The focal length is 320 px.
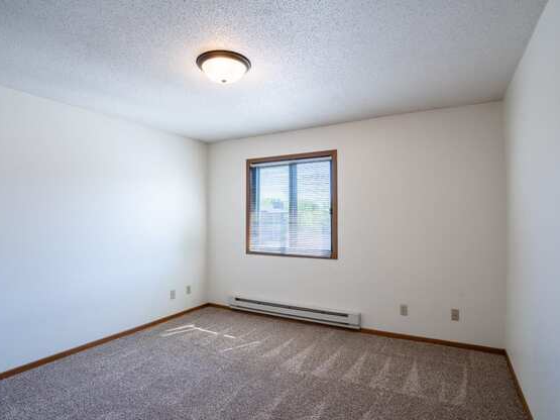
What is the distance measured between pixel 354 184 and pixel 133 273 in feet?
9.58

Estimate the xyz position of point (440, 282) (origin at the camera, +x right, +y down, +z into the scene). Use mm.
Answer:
(1711, 772, 3475)

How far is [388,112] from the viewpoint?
12.0ft

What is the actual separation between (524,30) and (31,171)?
159 inches

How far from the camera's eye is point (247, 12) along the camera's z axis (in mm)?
1834

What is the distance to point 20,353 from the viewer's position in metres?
2.81

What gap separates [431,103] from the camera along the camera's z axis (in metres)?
3.37

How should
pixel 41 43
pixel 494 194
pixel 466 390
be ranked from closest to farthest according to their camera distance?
pixel 41 43 → pixel 466 390 → pixel 494 194

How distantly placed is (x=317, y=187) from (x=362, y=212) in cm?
70

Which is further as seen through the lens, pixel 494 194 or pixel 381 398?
pixel 494 194

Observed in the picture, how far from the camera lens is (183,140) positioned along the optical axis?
4.63m

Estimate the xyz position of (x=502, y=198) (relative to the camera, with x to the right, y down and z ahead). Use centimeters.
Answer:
(220, -11, 323)

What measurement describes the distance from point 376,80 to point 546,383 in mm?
2394

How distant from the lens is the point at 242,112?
11.8 ft

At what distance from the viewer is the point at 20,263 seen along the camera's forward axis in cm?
283

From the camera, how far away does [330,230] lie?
410 centimetres

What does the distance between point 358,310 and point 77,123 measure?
377 centimetres

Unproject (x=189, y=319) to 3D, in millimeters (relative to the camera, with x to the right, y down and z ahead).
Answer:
(-1238, 1486, 4303)

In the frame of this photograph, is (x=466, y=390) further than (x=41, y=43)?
Yes

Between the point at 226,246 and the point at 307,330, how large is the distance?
5.75 feet

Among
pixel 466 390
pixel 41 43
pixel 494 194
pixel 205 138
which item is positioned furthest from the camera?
pixel 205 138

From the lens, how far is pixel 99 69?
8.21ft

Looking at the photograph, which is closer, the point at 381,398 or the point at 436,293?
the point at 381,398
